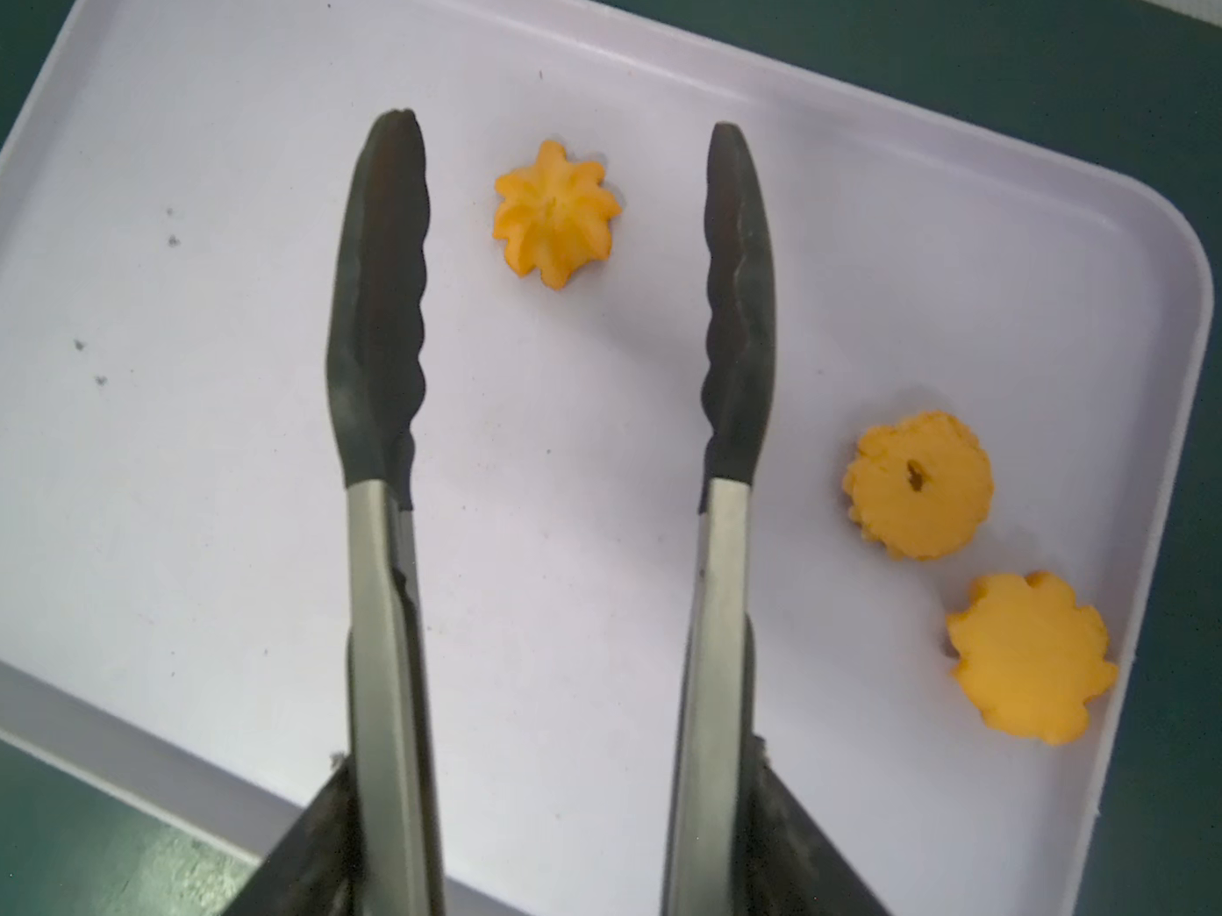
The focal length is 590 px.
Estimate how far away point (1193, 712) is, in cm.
17.4
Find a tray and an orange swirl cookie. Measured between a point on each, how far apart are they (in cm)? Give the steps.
Tray: at (76, 548), depth ≈ 19.8 cm
Orange swirl cookie: at (918, 475), depth ≈ 18.1 cm
Gap in the image plane ≈ 27.3 cm
Depth gap = 19.8 − 18.1 = 1.7 cm
Straight-line distance = √(gap in the image plane² + depth gap²) = √(27.3² + 1.7²) = 27.4 cm
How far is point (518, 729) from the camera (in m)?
0.182
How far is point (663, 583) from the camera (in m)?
0.186
